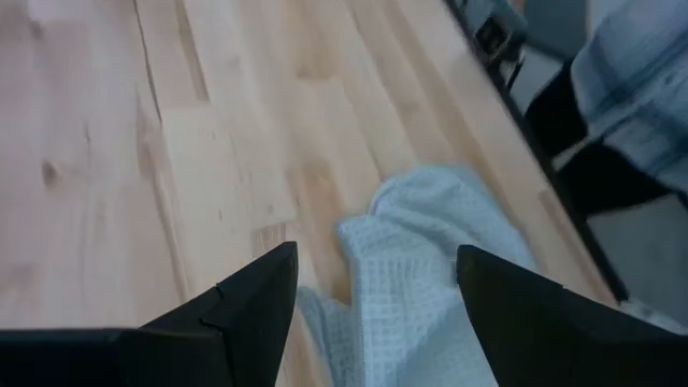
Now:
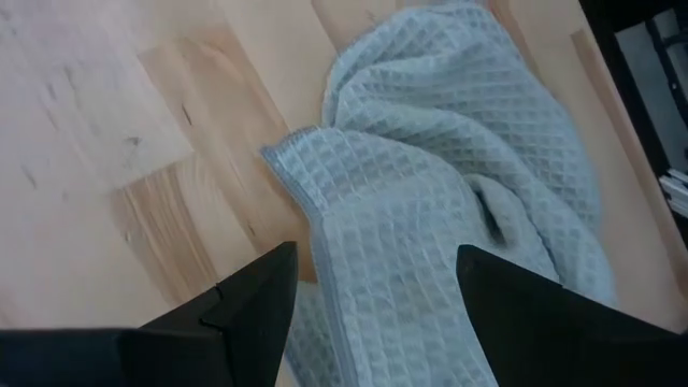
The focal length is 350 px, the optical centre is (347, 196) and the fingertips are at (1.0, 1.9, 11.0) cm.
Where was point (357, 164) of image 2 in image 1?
[383, 236]
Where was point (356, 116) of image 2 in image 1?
[386, 213]
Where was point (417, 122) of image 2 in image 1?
[420, 221]
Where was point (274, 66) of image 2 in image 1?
[347, 183]
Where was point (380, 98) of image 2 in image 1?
[401, 205]
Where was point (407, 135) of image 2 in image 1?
[414, 227]
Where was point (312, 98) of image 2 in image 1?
[364, 201]
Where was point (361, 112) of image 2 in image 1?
[389, 211]
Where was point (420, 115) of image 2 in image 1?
[423, 218]
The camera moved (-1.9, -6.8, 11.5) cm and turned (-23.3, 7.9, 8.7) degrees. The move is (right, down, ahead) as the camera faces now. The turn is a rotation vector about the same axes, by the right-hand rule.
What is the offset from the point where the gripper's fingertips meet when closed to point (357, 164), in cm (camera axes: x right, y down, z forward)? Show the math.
Match in image 1: (383, 236)
Lens distortion: small
Corrected for the turn = (383, 236) rotated by (23.3, -7.9, -8.7) degrees = (329, 89)
Shift in y = 89 - 164 = -75 px
Pixels from centre = 89 - 196 = -107 px
Depth = (focal length * move down - pixels from centre * move ahead) / shift = (350 * (-6.8) - (-107) * 11.5) / (-75) = (-2380 - (-1230.5)) / (-75) = -1149.5 / (-75) = 15.3 cm
Right of the camera = (x - centre x) * depth / focal length = (357 - 347) * 15.3 / 350 = 0.4 cm
Down from the camera = (y - centre y) * depth / focal length = (164 - 196) * 15.3 / 350 = -1.4 cm
From the fingertips = (right, down, depth) - fingertips = (0.4, -1.4, 15.3) - (1.0, 1.9, 11.0) = (-0.6, -3.3, 4.3) cm
Between the fingers? no
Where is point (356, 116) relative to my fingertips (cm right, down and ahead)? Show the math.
Match in image 1: (386, 213)
Lens distortion: small
Corrected for the turn = (386, 213) rotated by (23.3, -7.9, -8.7) degrees = (329, 63)
Shift in y = 63 - 116 = -53 px
Pixels from centre = 63 - 196 = -133 px
Depth = (focal length * move down - pixels from centre * move ahead) / shift = (350 * (-6.8) - (-133) * 11.5) / (-53) = (-2380 - (-1529.5)) / (-53) = -850.5 / (-53) = 16.0 cm
Right of the camera = (x - centre x) * depth / focal length = (356 - 347) * 16.0 / 350 = 0.4 cm
Down from the camera = (y - centre y) * depth / focal length = (116 - 196) * 16.0 / 350 = -3.7 cm
From the fingertips = (right, down, depth) - fingertips = (0.4, -3.7, 16.0) - (1.0, 1.9, 11.0) = (-0.6, -5.6, 5.0) cm
Between the fingers? no
